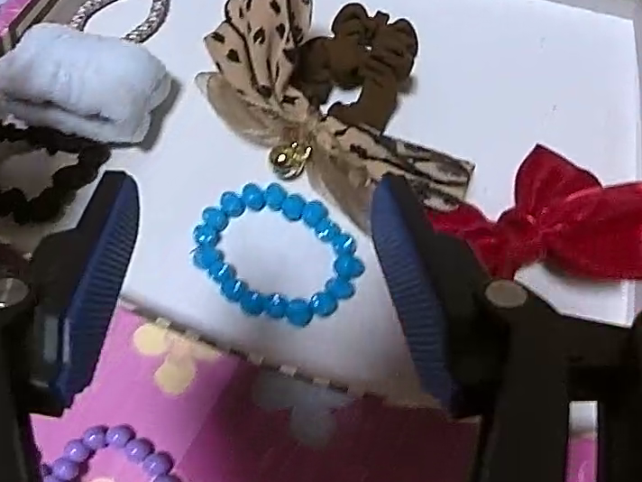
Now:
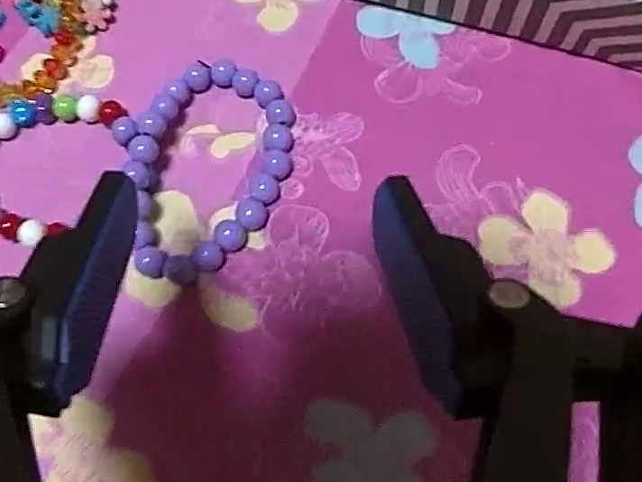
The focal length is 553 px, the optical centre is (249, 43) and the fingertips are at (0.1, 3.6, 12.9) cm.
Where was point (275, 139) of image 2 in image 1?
out of view
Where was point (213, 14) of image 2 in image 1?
[114, 366]
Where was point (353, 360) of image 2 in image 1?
out of view
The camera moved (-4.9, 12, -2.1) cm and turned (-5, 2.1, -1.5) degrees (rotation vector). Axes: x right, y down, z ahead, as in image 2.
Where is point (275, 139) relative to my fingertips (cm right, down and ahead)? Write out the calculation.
In image 1: out of view, so can't triangulate
Depth ≈ 17.3 cm
Right of the camera = (x − centre x) × depth / focal length = (275 − 249) × 17.3 / 553 = 0.8 cm
Down from the camera = (y − centre y) × depth / focal length = (139 − 43) × 17.3 / 553 = 3.0 cm
From the fingertips = (right, down, depth) − fingertips = (0.8, 3.0, 17.3) − (0.1, 3.6, 12.9) = (0.7, -0.6, 4.4) cm
Between the fingers? no
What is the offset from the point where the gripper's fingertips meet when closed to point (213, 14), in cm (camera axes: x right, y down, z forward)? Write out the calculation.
In image 1: (114, 366)
Lens distortion: too large to triangulate
Depth ≈ 21.7 cm
Right of the camera = (x − centre x) × depth / focal length = (213 − 249) × 21.7 / 553 = -1.4 cm
Down from the camera = (y − centre y) × depth / focal length = (14 − 43) × 21.7 / 553 = -1.1 cm
From the fingertips = (right, down, depth) − fingertips = (-1.4, -1.1, 21.7) − (0.1, 3.6, 12.9) = (-1.5, -4.7, 8.8) cm
Between the fingers? no
